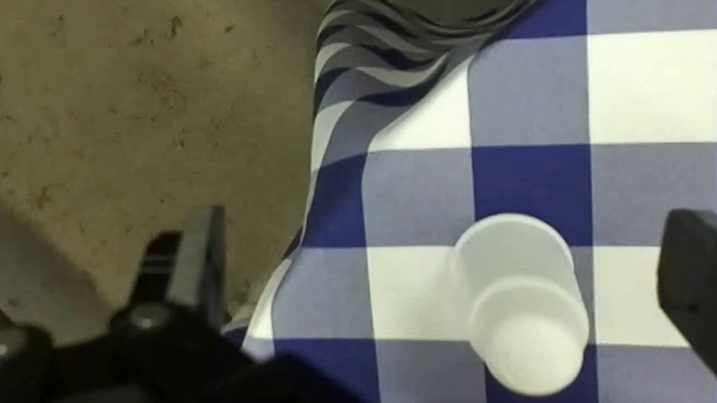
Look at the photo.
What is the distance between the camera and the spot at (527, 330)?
0.27 meters

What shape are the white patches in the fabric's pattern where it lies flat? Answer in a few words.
Roughly square

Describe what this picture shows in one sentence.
A translucent white plastic object with a rounded end lies on a blue, grey and white checked cloth, with dark gripper parts at the edges and a stained brownish floor to the left.

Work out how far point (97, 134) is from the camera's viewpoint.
1.38 meters

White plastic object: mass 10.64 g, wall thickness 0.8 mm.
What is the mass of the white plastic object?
The white plastic object has a mass of 10.64 g.

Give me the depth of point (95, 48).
1.34 meters

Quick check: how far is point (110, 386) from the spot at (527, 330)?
0.18 meters

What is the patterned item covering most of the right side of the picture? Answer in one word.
Tablecloth

